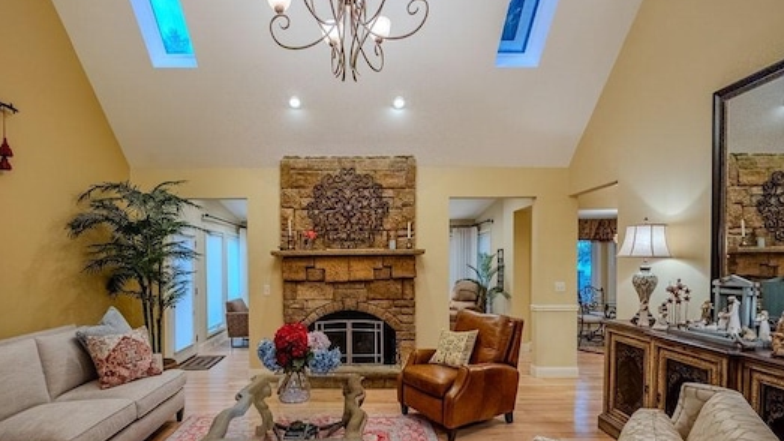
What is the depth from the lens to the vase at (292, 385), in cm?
264.6
